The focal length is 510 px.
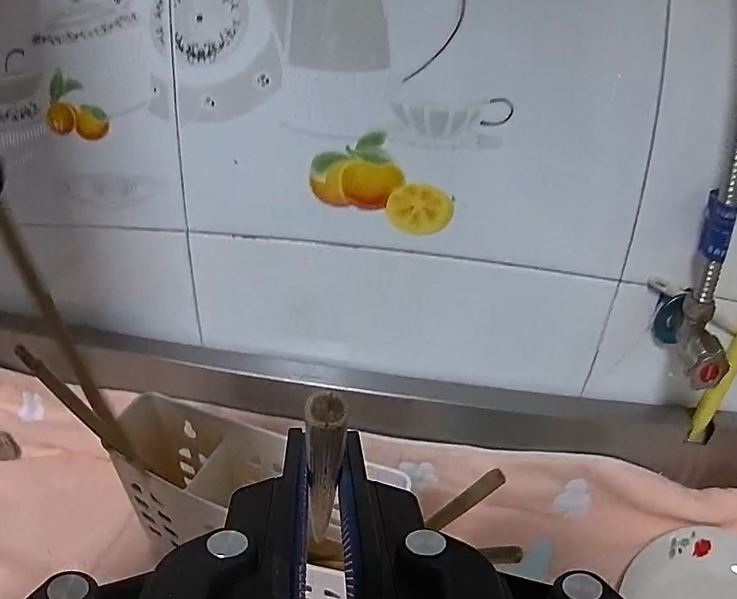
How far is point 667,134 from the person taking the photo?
0.288m

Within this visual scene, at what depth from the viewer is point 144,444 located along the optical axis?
330 mm

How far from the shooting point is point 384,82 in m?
0.305

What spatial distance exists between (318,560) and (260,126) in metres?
0.278

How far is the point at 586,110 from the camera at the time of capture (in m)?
0.292

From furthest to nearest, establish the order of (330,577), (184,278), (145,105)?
1. (184,278)
2. (145,105)
3. (330,577)

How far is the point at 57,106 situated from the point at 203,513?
0.329 meters

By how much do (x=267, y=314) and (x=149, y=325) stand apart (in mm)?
118

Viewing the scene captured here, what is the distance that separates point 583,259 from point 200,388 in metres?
0.328

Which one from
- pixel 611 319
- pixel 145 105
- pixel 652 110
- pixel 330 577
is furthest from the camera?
pixel 611 319

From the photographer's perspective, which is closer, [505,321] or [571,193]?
[571,193]

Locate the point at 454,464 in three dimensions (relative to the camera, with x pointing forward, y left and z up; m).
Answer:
(0.408, -0.074, -0.137)

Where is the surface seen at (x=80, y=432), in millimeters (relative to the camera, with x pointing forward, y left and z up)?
(438, 284, -132)

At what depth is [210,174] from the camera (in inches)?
13.88

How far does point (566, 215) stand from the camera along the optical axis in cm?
32.9

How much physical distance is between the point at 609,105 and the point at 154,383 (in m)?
0.427

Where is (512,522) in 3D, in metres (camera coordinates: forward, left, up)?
(0.414, -0.132, -0.196)

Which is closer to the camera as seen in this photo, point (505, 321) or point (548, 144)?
point (548, 144)

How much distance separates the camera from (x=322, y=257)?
0.375 metres

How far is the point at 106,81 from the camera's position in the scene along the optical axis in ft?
1.057

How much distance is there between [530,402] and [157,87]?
14.74 inches

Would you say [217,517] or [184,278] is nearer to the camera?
[217,517]

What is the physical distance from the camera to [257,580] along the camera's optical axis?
69mm
